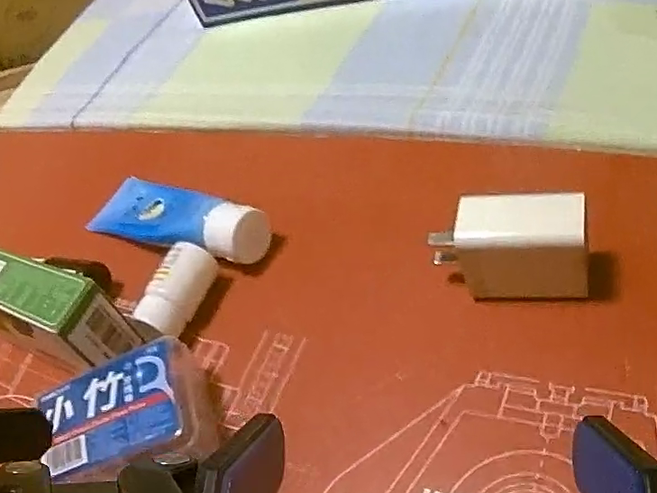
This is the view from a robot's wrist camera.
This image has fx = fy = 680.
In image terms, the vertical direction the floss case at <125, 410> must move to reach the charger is up.
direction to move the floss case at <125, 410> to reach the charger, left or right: right
